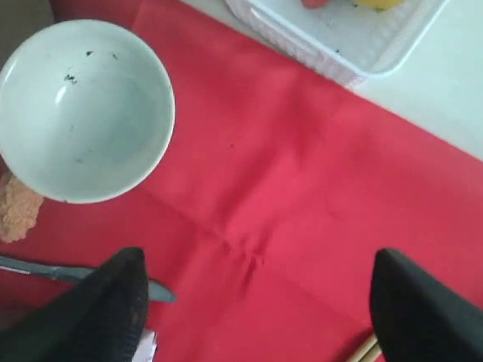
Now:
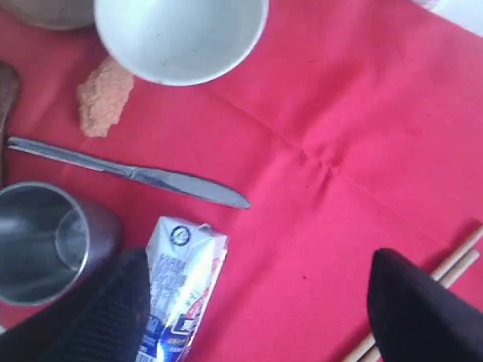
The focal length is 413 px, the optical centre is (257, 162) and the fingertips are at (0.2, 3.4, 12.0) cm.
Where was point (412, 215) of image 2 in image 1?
[335, 298]
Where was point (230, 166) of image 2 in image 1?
[154, 260]
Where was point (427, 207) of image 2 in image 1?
[349, 289]
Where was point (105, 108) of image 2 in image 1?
[19, 215]
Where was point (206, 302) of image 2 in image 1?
out of view
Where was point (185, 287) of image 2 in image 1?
out of view
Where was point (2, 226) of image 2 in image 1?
out of view
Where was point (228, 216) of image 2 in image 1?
[155, 311]
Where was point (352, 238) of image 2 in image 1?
[279, 325]
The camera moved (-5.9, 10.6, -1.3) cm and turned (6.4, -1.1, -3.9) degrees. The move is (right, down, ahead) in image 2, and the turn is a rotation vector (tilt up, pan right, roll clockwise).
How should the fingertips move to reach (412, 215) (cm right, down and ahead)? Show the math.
Same point in image 1: (335, 298)
Lens distortion: small
With the camera's turn undone = (335, 298) rotated by (-6.4, 1.1, 3.9) degrees = (335, 358)
Shift in y = 358 - 215 = 143 px
Pixels from centre = 358 - 162 = 196 px
Depth = (focal length * move down - pixels from centre * move ahead) / shift = (413 * 10.6 - 196 * (-1.3)) / 143 = (4377.8 - (-254.8)) / 143 = 4632.6 / 143 = 32.4 cm
Right of the camera: about 12.0 cm
Down from the camera: about 4.1 cm
From the fingertips = (right, down, depth) - fingertips = (12.0, 4.1, 32.4) - (0.2, 3.4, 12.0) = (11.8, 0.7, 20.4) cm
Between the fingers? no
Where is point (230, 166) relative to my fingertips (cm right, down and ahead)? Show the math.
Same point in image 1: (154, 260)
Lens distortion: small
With the camera's turn undone = (154, 260) rotated by (-6.4, 1.1, 3.9) degrees = (151, 302)
Shift in y = 302 - 166 = 136 px
Pixels from centre = 302 - 162 = 140 px
Depth = (focal length * move down - pixels from centre * move ahead) / shift = (413 * 10.6 - 140 * (-1.3)) / 136 = (4377.8 - (-182)) / 136 = 4559.8 / 136 = 33.5 cm
Right of the camera = (x - centre x) * depth / focal length = (230 - 257) * 33.5 / 413 = -2.2 cm
Down from the camera = (y - centre y) * depth / focal length = (166 - 162) * 33.5 / 413 = 0.3 cm
From the fingertips = (right, down, depth) - fingertips = (-2.2, 0.3, 33.5) - (0.2, 3.4, 12.0) = (-2.4, -3.1, 21.5) cm
Between the fingers? no
